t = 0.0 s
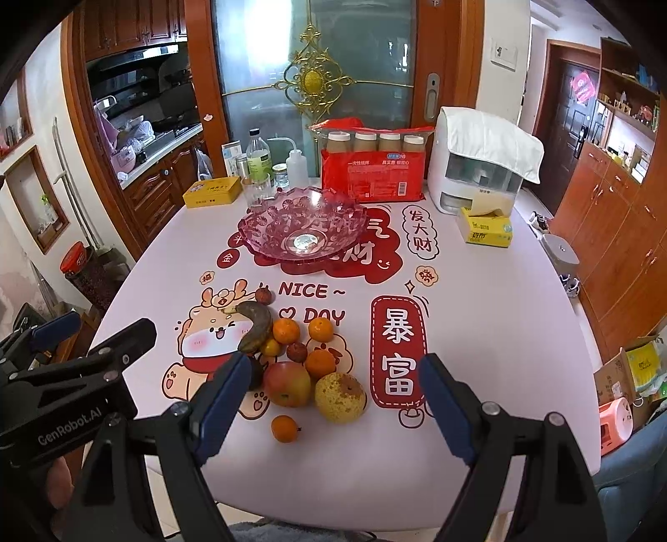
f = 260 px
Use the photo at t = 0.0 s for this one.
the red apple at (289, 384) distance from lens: 12 inches.
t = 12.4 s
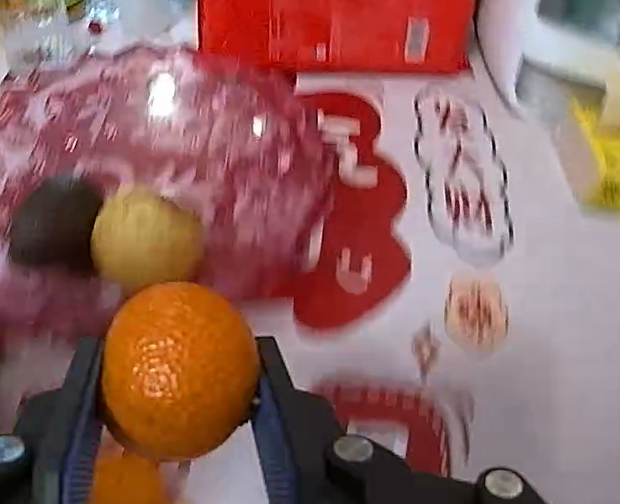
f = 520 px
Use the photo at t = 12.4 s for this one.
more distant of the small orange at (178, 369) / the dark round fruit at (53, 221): The dark round fruit.
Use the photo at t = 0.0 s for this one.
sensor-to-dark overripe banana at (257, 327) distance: 15 inches.
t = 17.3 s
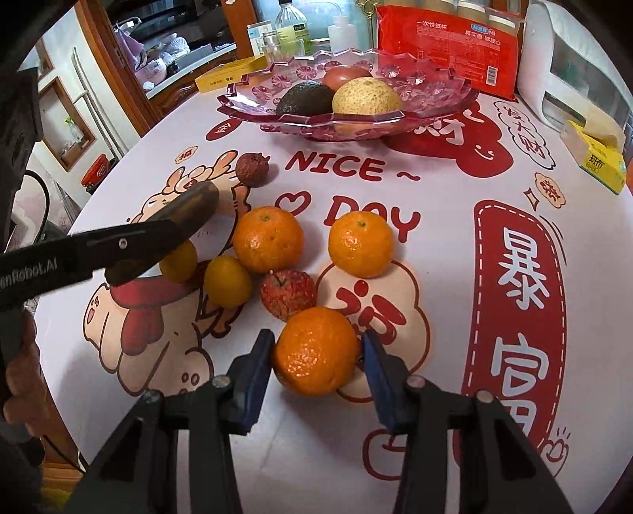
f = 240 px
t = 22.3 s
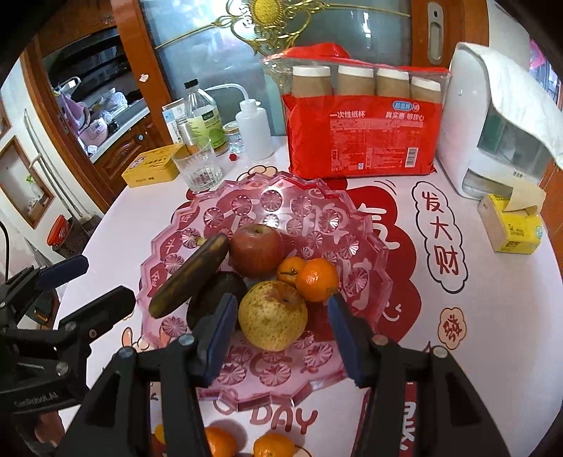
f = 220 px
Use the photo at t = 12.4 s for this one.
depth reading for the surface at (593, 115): 17 inches.
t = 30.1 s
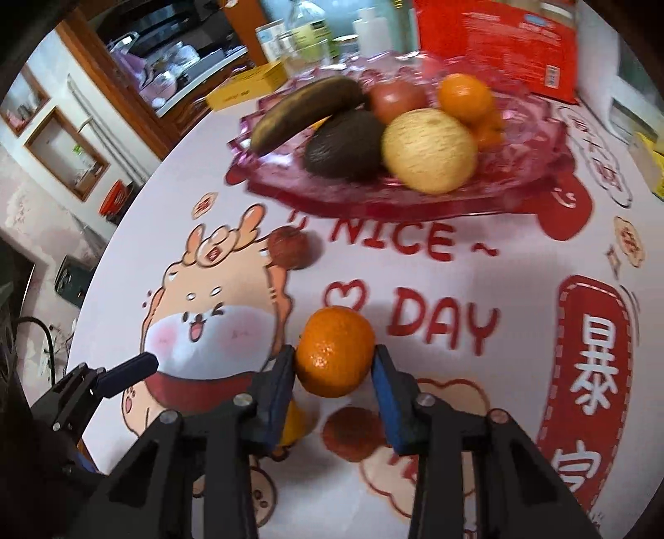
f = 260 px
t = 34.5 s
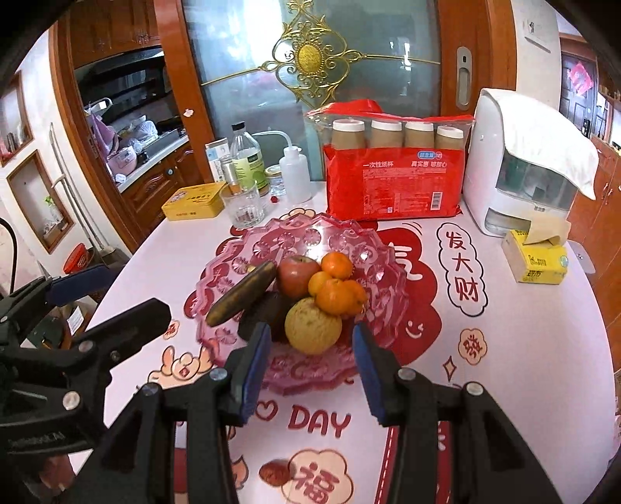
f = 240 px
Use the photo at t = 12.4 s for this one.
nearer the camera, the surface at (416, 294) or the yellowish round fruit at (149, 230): The yellowish round fruit at (149, 230).
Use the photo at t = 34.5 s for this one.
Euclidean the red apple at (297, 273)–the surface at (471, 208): 16 inches.
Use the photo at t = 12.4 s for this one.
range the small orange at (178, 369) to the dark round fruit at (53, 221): 9 inches.
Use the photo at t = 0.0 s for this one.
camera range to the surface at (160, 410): 13 inches.
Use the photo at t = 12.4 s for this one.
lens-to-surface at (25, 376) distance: 11 inches.
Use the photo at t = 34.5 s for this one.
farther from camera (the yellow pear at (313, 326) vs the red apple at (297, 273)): The red apple.
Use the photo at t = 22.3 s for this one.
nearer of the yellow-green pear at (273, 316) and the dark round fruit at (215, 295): The yellow-green pear.
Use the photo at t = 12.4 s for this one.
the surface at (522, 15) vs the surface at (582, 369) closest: The surface at (582, 369).
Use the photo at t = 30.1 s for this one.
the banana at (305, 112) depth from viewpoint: 6 inches.
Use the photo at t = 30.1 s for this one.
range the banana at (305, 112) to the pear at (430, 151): 3 inches.
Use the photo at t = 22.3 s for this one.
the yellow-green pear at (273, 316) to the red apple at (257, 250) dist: 3 inches.
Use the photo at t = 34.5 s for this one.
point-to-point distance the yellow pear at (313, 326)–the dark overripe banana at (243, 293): 3 inches.
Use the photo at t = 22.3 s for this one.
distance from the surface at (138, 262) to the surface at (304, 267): 12 inches.
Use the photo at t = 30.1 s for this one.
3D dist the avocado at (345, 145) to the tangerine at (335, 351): 6 inches.
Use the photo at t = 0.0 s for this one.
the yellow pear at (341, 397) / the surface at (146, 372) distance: 15 inches.
